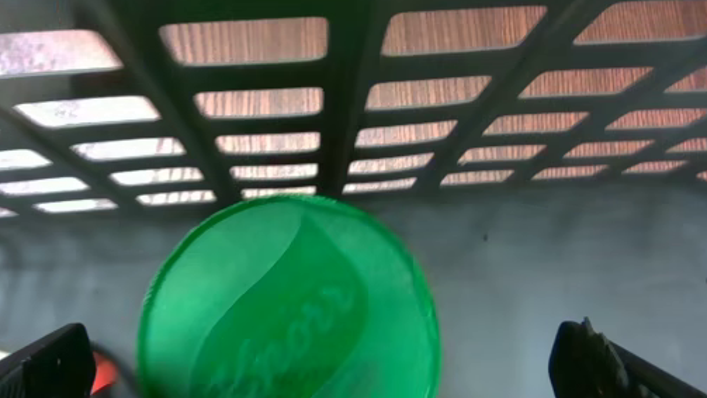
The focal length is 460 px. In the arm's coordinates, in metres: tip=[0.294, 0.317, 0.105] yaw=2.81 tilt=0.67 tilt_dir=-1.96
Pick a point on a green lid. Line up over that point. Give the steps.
Green lid: at (290, 353)
Spot straight below the gripper: (318, 346)
Error right in the image: about -0.007 m
Error up in the image: about -0.002 m
Image right, in the arm's axes = (cos(yaw), sin(yaw)) = (cos(2.81), sin(2.81)) = (-0.946, 0.326)
Image up, in the arm's axes = (-sin(yaw), cos(yaw)) = (-0.326, -0.946)
Move = error right * image right + error up * image up = -0.007 * (-0.946, 0.326) + (-0.002) * (-0.326, -0.946) = (0.007, 0.000) m
Target = tip + move = (0.294, 0.317) + (0.007, 0.000) = (0.301, 0.317) m
Distance to move = sqrt(0.007^2 + 0.000^2) = 0.007 m
Lined up before the move (within 0.02 m)? 0.007 < 0.02, so yes
